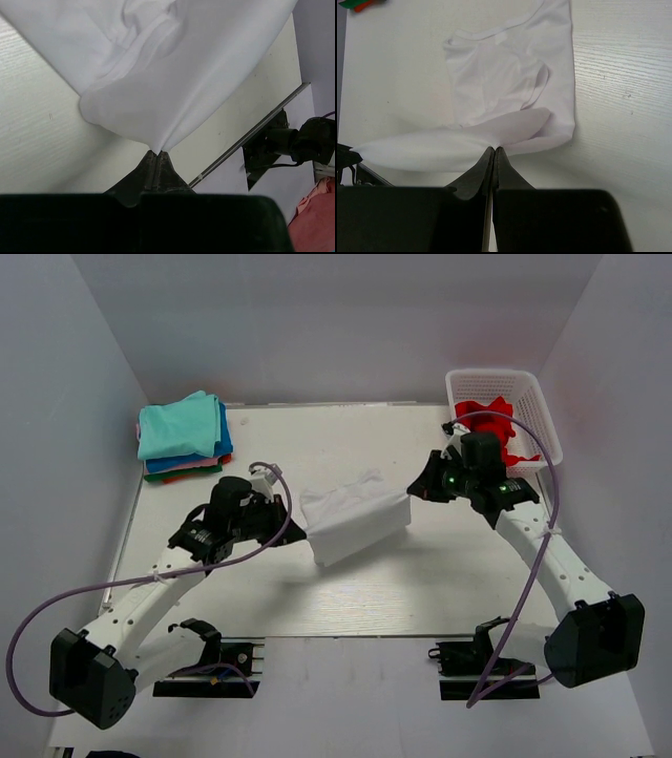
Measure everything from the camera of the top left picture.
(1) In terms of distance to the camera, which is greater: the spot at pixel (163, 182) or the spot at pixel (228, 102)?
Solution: the spot at pixel (228, 102)
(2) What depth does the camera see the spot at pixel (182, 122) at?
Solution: 6.0 inches
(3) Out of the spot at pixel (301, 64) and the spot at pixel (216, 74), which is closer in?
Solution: the spot at pixel (216, 74)
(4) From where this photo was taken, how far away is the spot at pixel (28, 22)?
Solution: 9.3 inches
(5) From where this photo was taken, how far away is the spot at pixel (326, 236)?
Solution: 28.2 inches
